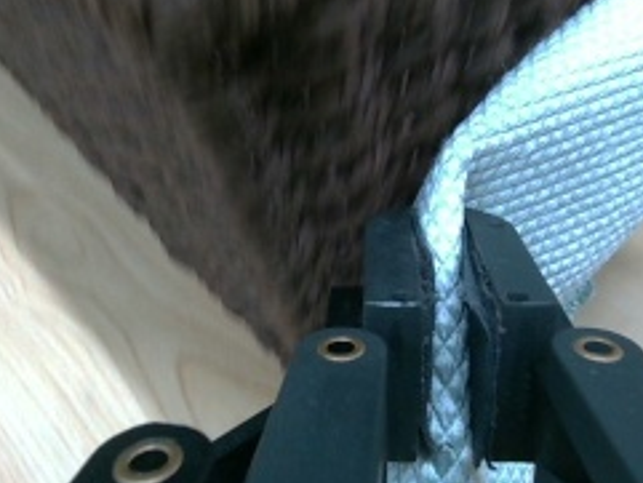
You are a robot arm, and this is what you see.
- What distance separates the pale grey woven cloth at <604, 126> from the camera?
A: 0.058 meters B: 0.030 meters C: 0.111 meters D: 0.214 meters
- C: 0.111 meters
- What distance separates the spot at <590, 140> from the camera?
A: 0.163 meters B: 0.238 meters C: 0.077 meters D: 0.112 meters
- D: 0.112 meters
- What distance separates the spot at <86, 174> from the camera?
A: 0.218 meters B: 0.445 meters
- A: 0.218 meters
